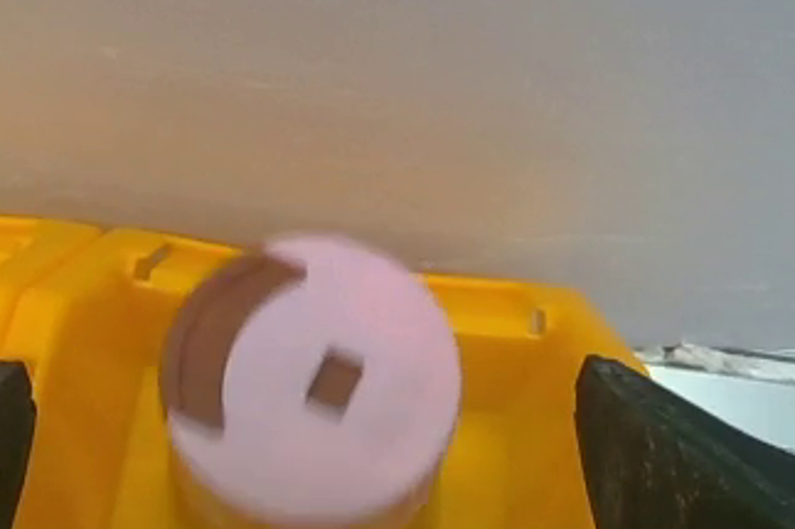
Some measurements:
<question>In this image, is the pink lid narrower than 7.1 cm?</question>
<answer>Yes</answer>
